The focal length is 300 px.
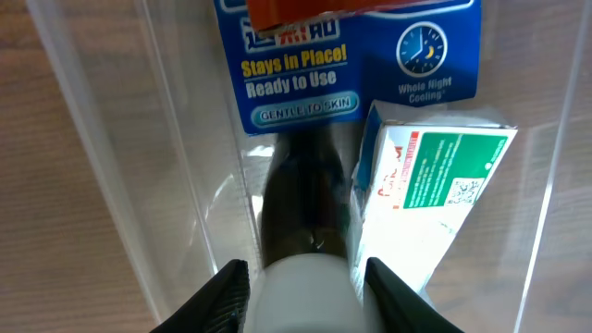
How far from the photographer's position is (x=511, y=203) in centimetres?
18.4

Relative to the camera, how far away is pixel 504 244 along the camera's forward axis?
195 mm

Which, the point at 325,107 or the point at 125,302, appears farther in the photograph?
the point at 125,302

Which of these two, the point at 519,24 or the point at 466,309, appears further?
the point at 466,309

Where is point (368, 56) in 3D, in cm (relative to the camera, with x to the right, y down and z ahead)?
(2.8, -4.3, 11.6)

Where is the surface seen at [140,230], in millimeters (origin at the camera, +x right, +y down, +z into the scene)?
(-95, 38, 181)

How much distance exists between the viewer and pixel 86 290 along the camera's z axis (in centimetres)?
19.6

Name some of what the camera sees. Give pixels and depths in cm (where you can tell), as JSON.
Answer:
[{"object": "blue printed package", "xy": [305, 83], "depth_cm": 11.8}, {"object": "white cap", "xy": [307, 294]}]

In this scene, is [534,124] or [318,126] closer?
[318,126]

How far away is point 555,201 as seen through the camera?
0.603ft

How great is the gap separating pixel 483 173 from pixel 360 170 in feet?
0.153

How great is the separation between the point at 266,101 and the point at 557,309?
260 millimetres

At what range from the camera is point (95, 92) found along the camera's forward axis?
0.151m

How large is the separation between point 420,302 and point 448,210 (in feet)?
0.233

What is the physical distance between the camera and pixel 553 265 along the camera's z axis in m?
0.202

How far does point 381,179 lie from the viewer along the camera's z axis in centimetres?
11.4

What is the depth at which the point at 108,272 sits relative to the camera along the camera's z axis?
0.191 metres

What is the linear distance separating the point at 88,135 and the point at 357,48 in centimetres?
14.4
